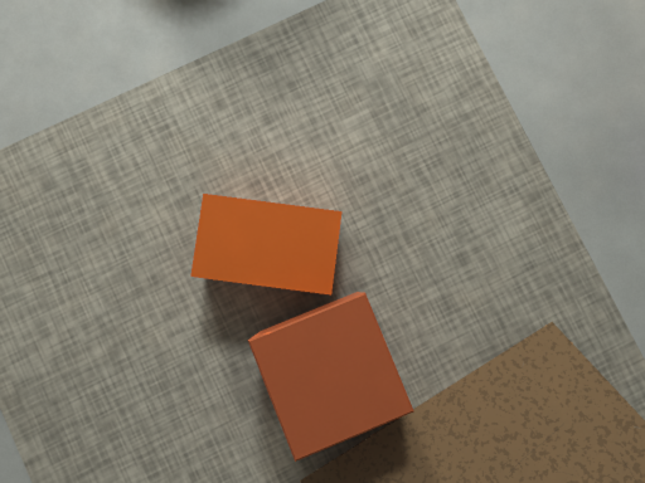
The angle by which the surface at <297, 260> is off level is 0°.
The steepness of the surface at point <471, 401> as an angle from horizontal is 35°.
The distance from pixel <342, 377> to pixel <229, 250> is 8 centimeters.
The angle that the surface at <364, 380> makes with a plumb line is 90°.
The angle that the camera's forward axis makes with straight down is 5°.
